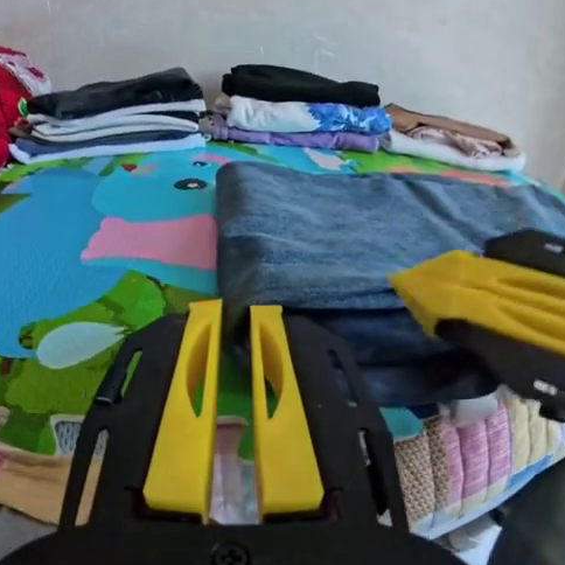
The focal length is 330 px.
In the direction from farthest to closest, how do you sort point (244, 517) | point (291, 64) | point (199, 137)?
point (291, 64), point (199, 137), point (244, 517)

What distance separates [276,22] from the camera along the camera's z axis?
95.0cm

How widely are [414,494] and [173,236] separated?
1.240 ft

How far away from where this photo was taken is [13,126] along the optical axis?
22.80 inches

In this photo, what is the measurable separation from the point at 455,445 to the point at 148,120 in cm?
77.6

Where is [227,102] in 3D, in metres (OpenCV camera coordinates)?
(-0.132, -0.468, 0.772)

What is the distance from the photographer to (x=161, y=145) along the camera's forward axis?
689 millimetres

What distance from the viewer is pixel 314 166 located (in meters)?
0.704

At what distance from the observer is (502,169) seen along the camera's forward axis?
3.128ft

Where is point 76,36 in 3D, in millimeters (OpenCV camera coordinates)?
(-667, -857, 793)

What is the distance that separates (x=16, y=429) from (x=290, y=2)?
133.4 cm

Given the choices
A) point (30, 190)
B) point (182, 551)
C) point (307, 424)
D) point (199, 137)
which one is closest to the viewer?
point (182, 551)

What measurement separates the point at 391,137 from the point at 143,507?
1.012m

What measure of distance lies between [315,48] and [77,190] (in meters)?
1.005

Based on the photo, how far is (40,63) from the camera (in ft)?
2.613

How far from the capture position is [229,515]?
196 millimetres

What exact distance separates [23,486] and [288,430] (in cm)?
21.3

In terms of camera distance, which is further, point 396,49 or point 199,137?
point 396,49

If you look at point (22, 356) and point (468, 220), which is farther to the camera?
point (468, 220)

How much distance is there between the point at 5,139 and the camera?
541 millimetres

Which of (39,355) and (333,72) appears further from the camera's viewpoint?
(333,72)

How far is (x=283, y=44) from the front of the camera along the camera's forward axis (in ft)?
3.291

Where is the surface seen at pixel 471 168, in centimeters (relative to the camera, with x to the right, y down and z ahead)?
(60.4, -35.9, 92.7)
